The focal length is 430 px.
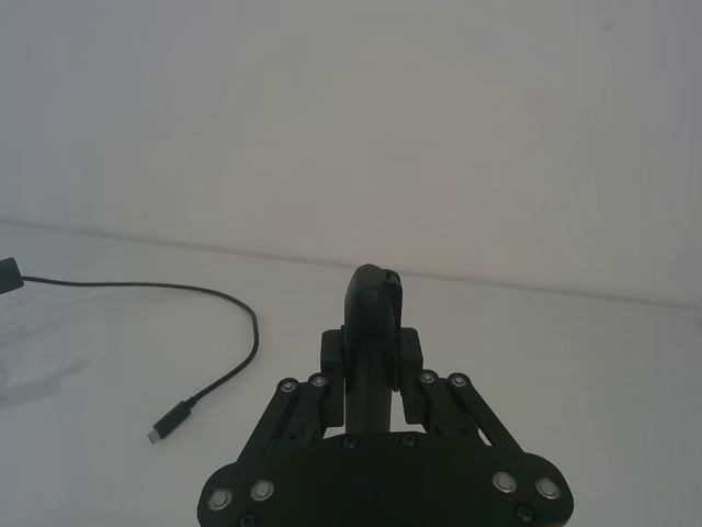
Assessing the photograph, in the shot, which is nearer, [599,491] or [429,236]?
[599,491]

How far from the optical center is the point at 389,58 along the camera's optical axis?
0.480 meters

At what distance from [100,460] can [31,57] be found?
1.877 feet

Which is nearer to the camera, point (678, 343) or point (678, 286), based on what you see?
point (678, 343)

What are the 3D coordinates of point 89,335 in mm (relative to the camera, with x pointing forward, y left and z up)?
(392, 242, -66)

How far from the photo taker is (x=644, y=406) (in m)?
0.329

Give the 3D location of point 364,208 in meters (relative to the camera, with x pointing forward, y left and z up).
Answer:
(0.566, -0.015, 0.073)

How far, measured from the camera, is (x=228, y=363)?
0.350 metres

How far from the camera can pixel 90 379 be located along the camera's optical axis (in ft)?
1.103

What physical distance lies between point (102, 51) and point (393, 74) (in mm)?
378

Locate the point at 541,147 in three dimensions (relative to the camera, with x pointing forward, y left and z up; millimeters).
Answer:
(486, -213, 131)

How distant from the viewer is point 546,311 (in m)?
0.429

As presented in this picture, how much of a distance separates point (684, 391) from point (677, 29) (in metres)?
0.336

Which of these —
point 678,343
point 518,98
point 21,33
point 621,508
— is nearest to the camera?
point 621,508

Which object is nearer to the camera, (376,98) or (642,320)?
(642,320)

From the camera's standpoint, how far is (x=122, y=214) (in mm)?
660

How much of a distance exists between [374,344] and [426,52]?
41.4cm

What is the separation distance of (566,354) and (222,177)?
0.470 meters

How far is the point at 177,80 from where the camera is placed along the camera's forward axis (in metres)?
0.545

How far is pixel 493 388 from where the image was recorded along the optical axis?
0.338 meters

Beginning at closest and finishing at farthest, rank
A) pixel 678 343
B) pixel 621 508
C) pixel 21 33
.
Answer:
pixel 621 508 < pixel 678 343 < pixel 21 33

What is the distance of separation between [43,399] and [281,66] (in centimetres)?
41.2

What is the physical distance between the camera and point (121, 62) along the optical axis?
1.803ft
